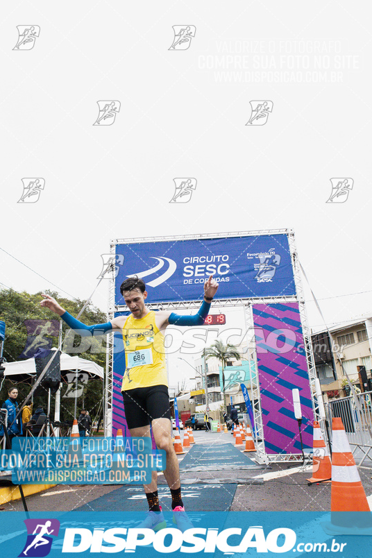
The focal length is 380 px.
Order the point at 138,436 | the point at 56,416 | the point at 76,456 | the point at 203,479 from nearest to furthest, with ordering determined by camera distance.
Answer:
the point at 138,436 → the point at 203,479 → the point at 76,456 → the point at 56,416

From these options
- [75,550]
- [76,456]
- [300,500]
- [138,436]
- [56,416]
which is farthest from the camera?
[56,416]

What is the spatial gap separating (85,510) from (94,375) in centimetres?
1020

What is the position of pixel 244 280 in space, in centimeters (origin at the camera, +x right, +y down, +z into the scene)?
(160, 3, 1029)

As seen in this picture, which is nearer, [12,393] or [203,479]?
[203,479]

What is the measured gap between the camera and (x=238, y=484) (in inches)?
217

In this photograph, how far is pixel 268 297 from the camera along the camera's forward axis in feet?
32.9

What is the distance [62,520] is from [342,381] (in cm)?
4143

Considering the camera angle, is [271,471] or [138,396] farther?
[271,471]

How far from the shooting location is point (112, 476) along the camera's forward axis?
7.01 metres

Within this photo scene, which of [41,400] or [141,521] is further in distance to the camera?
[41,400]

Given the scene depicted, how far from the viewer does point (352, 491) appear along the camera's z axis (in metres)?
2.97

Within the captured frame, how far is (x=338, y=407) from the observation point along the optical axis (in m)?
9.16

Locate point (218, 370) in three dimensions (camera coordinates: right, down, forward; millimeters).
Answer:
(5634, 15624, 63962)

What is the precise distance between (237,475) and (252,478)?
591 mm

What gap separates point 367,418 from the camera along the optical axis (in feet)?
23.1

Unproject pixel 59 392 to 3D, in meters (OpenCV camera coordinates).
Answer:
(-3.68, 3.31, 10.81)

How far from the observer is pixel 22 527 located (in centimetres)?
355

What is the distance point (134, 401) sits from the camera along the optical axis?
3.06 metres

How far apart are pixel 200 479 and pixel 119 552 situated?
12.8ft

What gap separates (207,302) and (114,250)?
8.13 m

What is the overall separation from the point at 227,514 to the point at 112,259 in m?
8.22

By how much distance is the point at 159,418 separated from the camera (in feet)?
9.36
